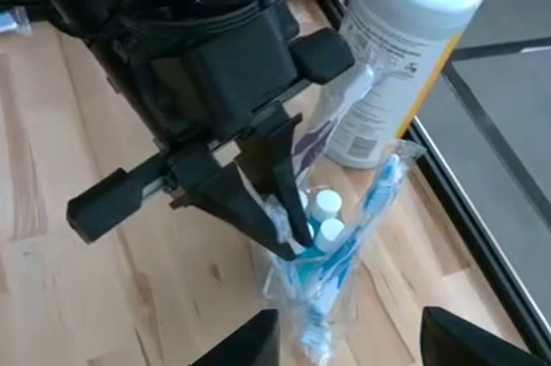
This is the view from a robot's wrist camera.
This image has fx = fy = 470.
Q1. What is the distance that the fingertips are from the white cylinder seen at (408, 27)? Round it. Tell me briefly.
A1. About 35 cm.

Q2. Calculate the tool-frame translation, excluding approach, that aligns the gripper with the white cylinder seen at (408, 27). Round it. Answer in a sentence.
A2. Go 7 cm to the right and 10 cm up.

